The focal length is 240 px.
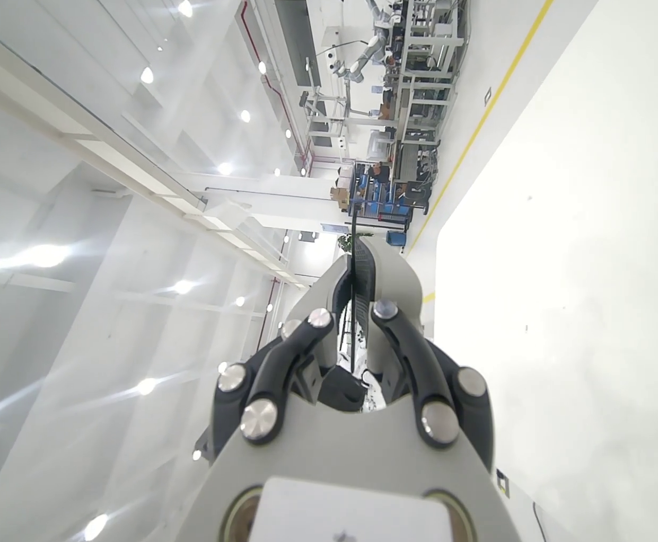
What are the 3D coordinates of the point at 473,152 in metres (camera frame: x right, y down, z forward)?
(1.478, -1.217, 2.181)

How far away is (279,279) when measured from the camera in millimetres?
9681

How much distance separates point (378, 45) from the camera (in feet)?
9.398

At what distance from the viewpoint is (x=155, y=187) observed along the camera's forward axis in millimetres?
5350

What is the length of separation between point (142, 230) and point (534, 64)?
754.6 centimetres

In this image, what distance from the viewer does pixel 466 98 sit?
2.477 metres

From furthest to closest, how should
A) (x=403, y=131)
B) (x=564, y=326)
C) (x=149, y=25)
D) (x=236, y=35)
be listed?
(x=236, y=35) → (x=149, y=25) → (x=403, y=131) → (x=564, y=326)

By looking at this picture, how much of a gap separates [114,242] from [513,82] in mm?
7407

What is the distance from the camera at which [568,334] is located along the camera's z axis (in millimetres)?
256

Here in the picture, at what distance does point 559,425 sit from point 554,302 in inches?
5.48

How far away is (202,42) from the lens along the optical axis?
19.768 ft

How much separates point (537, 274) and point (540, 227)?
0.070 meters

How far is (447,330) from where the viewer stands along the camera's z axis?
0.648m

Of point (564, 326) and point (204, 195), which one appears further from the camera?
point (204, 195)

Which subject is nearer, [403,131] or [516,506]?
[516,506]

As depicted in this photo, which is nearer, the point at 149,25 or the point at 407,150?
the point at 407,150

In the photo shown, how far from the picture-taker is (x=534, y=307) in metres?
0.312

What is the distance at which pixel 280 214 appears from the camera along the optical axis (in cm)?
630.4

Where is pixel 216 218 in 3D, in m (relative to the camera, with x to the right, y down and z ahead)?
(-2.856, -1.384, 6.278)

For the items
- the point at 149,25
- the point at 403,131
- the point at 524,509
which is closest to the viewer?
the point at 524,509

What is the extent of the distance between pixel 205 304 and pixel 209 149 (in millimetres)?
4467

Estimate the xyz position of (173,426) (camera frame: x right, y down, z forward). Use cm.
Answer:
(-371.2, 371.4, 648.0)

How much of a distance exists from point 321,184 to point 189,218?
373.9 centimetres
